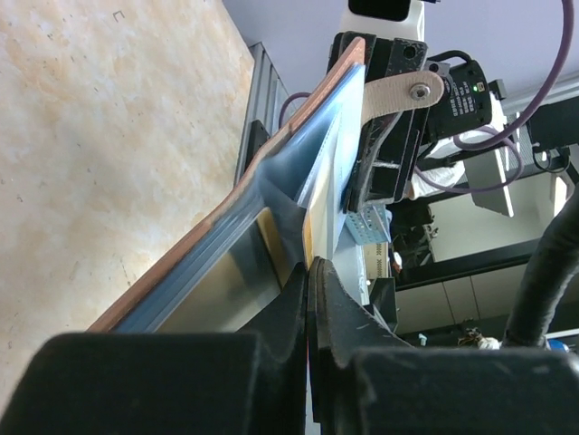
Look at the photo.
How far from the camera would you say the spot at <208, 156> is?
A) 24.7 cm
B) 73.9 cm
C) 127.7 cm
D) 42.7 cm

D

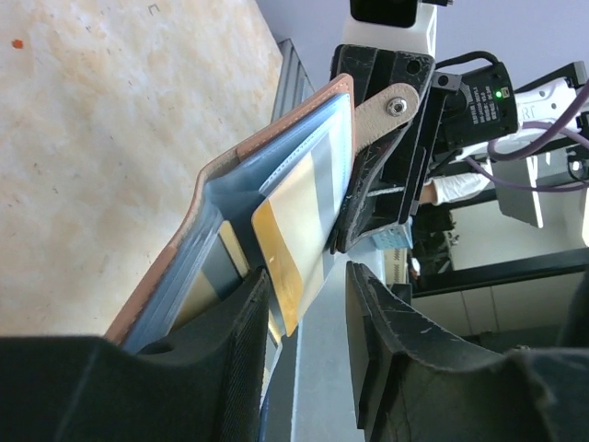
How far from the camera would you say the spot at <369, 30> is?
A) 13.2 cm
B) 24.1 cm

B

